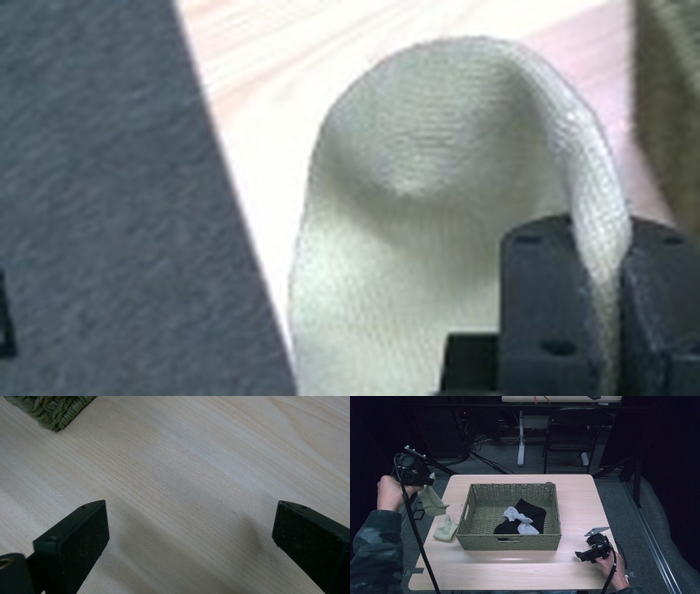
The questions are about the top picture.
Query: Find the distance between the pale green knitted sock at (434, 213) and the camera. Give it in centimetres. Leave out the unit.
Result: 15.3
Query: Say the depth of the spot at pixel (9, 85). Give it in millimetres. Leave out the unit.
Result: 1305
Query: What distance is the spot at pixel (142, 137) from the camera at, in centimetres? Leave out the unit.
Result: 121.9
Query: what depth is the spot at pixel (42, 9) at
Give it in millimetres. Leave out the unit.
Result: 1335
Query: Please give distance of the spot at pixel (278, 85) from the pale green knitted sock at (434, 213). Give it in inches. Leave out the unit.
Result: 11.7
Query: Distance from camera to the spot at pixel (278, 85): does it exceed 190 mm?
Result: Yes
